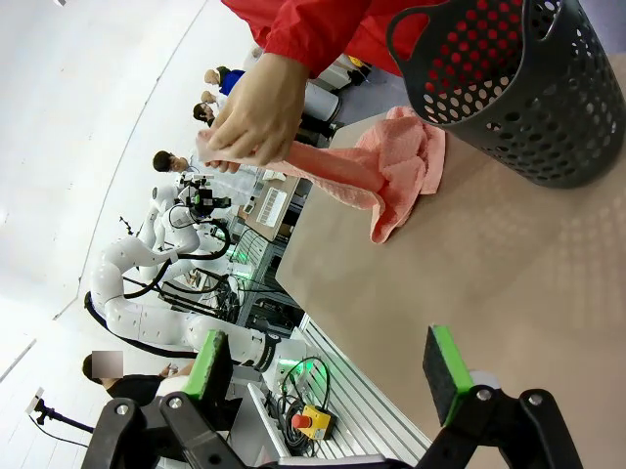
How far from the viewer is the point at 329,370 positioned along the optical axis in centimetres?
98.7

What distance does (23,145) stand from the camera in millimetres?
3011

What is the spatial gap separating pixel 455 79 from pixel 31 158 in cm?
443.7

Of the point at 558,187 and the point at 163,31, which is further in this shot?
the point at 163,31

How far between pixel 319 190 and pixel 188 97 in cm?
316.4

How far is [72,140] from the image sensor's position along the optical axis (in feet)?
10.651

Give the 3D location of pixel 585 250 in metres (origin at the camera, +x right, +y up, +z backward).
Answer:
(0.308, -0.010, -0.318)

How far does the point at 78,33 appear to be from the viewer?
2927 mm

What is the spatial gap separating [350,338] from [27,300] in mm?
4560

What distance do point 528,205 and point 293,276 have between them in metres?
0.791

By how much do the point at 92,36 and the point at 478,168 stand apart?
4.366 metres

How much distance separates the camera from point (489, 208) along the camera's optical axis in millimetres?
484

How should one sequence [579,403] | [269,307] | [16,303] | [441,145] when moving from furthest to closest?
[16,303]
[269,307]
[441,145]
[579,403]

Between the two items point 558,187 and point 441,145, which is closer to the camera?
point 558,187

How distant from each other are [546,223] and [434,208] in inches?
9.48

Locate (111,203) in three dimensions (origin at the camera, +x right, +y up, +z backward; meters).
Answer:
(-2.304, 0.432, -3.575)

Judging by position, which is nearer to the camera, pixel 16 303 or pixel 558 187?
pixel 558 187

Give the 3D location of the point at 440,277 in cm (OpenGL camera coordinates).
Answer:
(19.9, -5.7, -52.9)

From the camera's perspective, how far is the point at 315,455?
0.868 meters

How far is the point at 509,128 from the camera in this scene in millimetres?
278

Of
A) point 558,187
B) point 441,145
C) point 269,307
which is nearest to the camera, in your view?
point 558,187

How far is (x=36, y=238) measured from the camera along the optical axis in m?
3.302

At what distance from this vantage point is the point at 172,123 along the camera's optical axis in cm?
361.7
